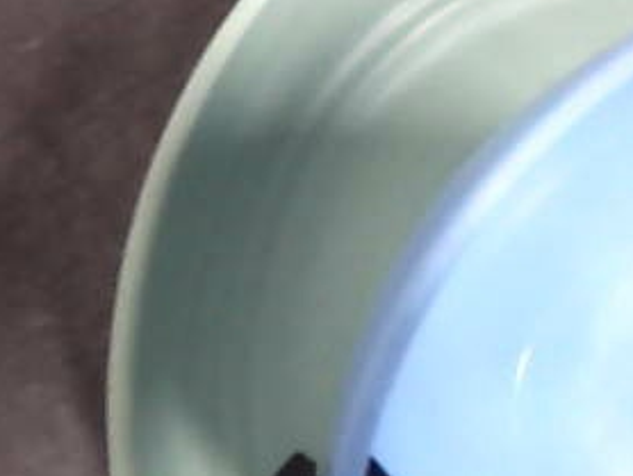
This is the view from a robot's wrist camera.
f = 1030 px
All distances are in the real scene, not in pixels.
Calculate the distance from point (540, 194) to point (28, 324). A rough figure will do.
~3 inches.

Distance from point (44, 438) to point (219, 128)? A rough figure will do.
~2 inches.

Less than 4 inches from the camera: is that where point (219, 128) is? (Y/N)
N.

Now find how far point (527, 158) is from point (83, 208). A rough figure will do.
~4 inches.

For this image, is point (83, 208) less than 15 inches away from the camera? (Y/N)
Y.

